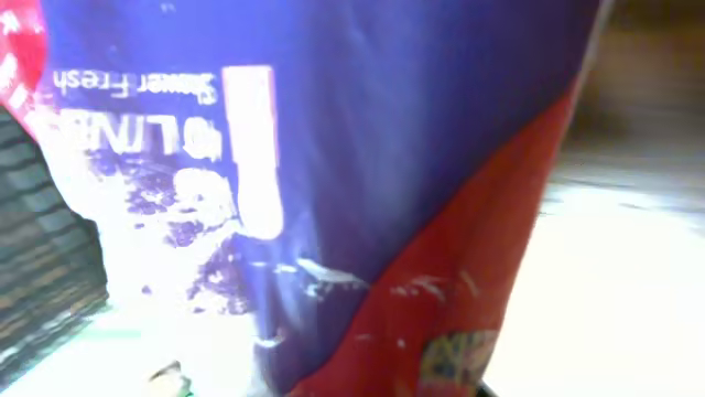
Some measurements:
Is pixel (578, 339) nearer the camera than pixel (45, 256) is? Yep.
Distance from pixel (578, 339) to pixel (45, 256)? I'd say 66.7 cm.
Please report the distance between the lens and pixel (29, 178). Approximately 49.7 cm.
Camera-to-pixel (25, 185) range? The depth is 49.5 cm.
